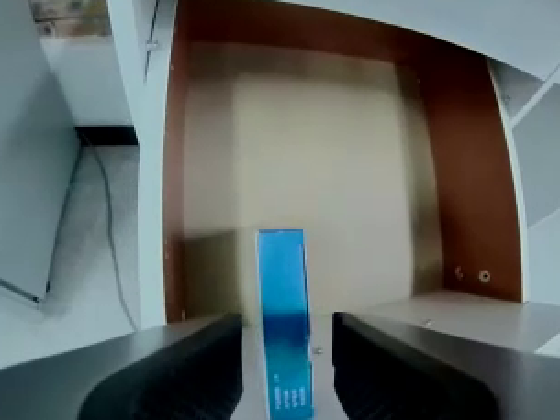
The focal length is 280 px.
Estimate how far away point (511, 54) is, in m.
0.153
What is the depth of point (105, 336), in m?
0.579
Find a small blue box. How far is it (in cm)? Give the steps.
Pixel: (281, 277)
Endpoints: (261, 328), (309, 325)
Size in the image = sqrt((309 - 261)^2 + (328 - 325)^2) = 48 px
True size: about 2.1 cm
Depth = focal length * true size / size in the image = 280 * 2.1 / 48 = 12.2 cm
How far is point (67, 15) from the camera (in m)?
0.534
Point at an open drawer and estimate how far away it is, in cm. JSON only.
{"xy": [316, 147], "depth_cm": 29.3}
